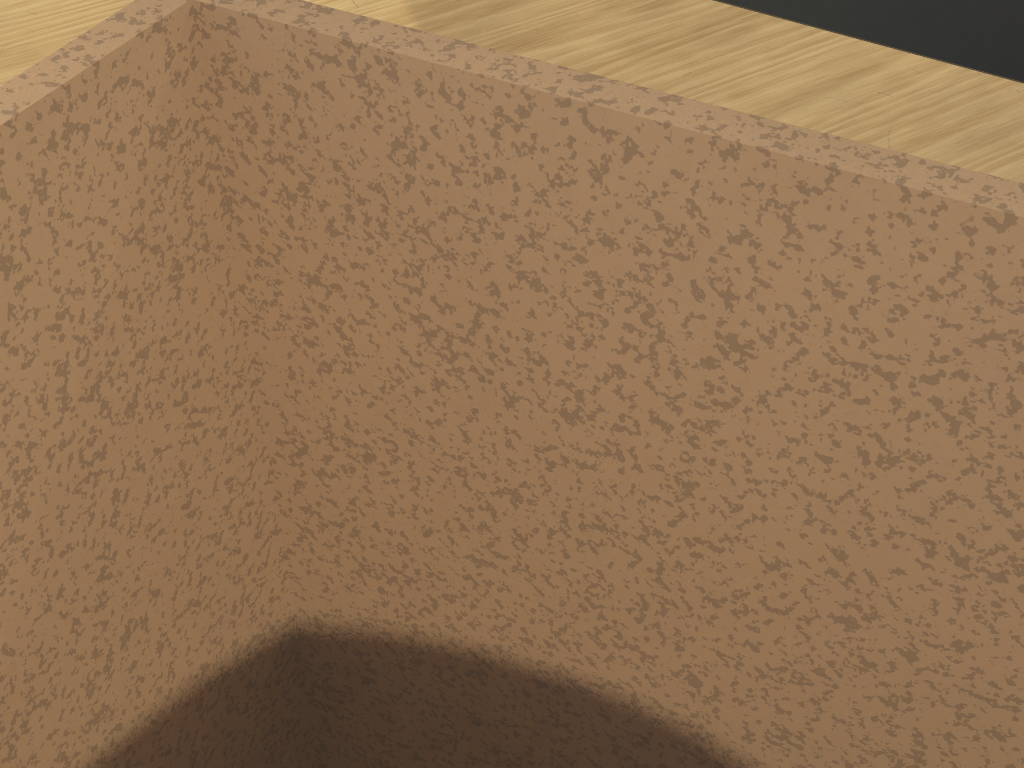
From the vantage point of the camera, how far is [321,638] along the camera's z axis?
0.946ft

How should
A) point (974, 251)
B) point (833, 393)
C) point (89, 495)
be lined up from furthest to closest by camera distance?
point (89, 495), point (833, 393), point (974, 251)

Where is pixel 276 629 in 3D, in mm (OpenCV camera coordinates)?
(-44, 46, 283)

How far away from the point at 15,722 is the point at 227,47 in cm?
10.2

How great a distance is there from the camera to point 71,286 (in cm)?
20.1

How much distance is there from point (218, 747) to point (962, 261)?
0.171m

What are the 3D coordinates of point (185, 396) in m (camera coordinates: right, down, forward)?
(-0.051, 0.002, 0.233)

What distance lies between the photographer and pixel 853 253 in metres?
0.176

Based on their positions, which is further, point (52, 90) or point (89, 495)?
point (89, 495)

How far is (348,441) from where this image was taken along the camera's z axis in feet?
0.809

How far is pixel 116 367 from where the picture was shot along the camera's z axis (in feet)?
0.705

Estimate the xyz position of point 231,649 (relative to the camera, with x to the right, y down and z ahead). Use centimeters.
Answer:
(-5.0, 4.8, 27.0)

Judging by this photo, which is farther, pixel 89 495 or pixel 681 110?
pixel 89 495

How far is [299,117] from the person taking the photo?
0.208 metres

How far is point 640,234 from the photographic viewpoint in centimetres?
19.0

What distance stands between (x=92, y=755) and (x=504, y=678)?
71 mm

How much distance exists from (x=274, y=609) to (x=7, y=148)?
0.122 meters

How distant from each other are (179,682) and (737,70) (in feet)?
1.442

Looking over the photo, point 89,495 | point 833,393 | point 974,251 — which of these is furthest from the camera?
point 89,495

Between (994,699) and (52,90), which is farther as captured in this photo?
(994,699)

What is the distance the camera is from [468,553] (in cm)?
24.9

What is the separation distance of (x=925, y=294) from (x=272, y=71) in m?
0.092

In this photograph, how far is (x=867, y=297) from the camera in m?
0.179
